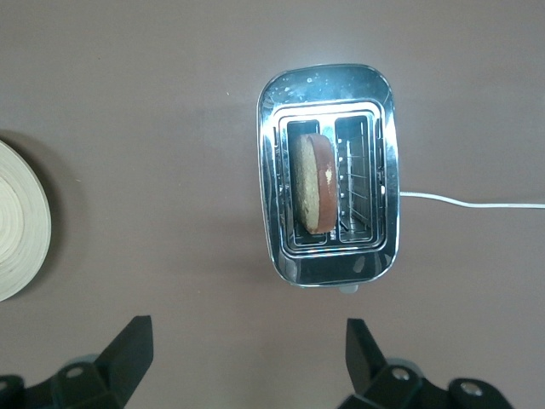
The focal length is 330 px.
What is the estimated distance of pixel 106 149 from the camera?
54.8 centimetres

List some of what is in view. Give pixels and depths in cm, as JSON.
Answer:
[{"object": "toaster", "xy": [328, 102], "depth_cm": 35.3}]

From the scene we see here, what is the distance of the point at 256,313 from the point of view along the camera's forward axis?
0.584 m

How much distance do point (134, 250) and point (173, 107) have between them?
0.254 meters

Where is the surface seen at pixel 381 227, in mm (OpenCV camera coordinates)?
(124, 24, 380)

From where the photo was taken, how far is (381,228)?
1.248ft

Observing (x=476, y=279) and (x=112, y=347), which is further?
(x=476, y=279)

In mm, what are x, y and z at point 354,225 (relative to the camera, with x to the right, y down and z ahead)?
(106, 26, 438)

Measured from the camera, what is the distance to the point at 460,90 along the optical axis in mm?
524

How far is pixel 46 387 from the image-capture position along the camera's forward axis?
0.104 m

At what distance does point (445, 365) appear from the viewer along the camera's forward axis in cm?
59.2

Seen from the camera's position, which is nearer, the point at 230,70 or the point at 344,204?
the point at 344,204

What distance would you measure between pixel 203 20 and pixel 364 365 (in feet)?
1.805

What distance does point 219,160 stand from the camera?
1.792 ft

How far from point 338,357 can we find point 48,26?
0.740 m

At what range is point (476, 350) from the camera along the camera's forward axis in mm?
587

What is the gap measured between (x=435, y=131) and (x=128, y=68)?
1.670 feet
